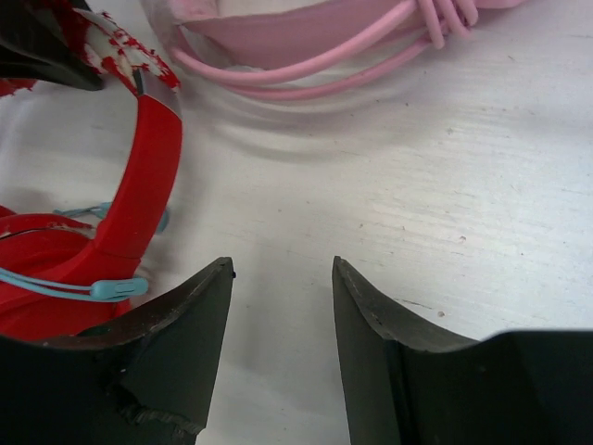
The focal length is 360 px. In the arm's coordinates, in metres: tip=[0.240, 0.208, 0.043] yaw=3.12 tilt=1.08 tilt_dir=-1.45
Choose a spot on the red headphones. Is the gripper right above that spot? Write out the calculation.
Red headphones: at (48, 250)
Where the gripper would land: (298, 271)
Error right in the image ≈ -0.091 m
Error up in the image ≈ 0.006 m
Image right, in the arm's axes = (cos(yaw), sin(yaw)) = (cos(3.12), sin(3.12)) = (-1.000, 0.022)
Image up, in the arm's axes = (-sin(yaw), cos(yaw)) = (-0.022, -1.000)
Move = error right × image right + error up × image up = -0.091 × (-1.000, 0.022) + 0.006 × (-0.022, -1.000) = (0.091, -0.008) m
New position = tip + move = (0.240, 0.208) + (0.091, -0.008) = (0.331, 0.200) m
Length of the move = √(0.091² + (-0.008)²) = 0.091 m
Lined up (within 0.02 m)? 0.091 ≥ 0.02, so no
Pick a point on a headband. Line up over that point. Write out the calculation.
Headband: at (295, 44)
Where the gripper would land: (298, 271)
Error right in the image ≈ 0.009 m
Error up in the image ≈ 0.091 m
Image right, in the arm's axes = (cos(yaw), sin(yaw)) = (cos(3.12), sin(3.12)) = (-1.000, 0.022)
Image up, in the arm's axes = (-sin(yaw), cos(yaw)) = (-0.022, -1.000)
Move = error right × image right + error up × image up = 0.009 × (-1.000, 0.022) + 0.091 × (-0.022, -1.000) = (-0.011, -0.091) m
New position = tip + move = (0.240, 0.208) + (-0.011, -0.091) = (0.229, 0.117) m
Length of the move = √((-0.011)² + (-0.091)²) = 0.092 m
Lined up already (within 0.02 m)? 0.092 ≥ 0.02, so no
